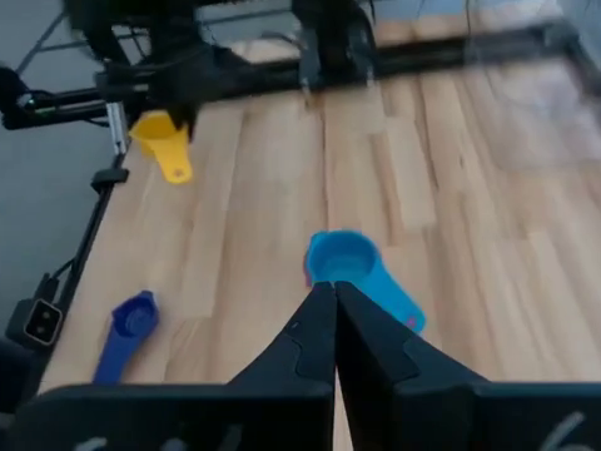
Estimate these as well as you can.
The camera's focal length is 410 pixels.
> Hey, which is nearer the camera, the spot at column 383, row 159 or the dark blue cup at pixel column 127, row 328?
Looks like the dark blue cup at pixel column 127, row 328.
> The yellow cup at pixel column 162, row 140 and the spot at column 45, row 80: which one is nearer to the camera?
The yellow cup at pixel column 162, row 140 is closer.
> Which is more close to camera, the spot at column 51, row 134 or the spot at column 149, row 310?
The spot at column 149, row 310 is nearer the lens.
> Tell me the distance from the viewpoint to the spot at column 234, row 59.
Depth: 50.3 cm.
